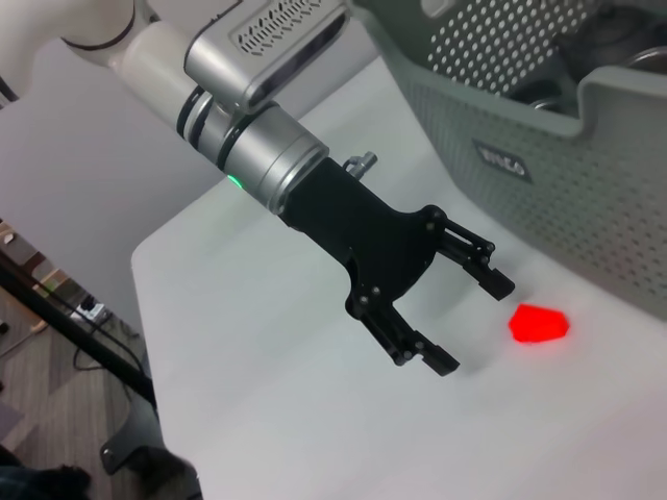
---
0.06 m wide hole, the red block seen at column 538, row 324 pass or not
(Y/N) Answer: Y
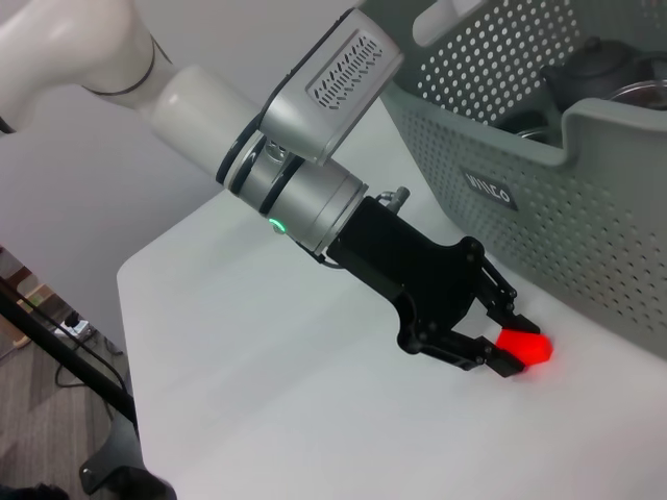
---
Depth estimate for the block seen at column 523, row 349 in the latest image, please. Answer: 0.411 m
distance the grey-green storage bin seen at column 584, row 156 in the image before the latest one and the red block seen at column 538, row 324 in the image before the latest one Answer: 0.136 m
